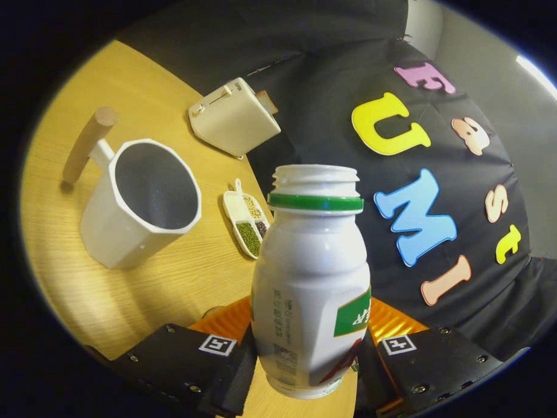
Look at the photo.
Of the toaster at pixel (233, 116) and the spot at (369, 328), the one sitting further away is the toaster at pixel (233, 116).
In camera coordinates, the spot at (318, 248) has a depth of 69 millimetres.
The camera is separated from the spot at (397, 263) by 587 millimetres.
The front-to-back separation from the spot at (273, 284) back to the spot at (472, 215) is 416 millimetres.
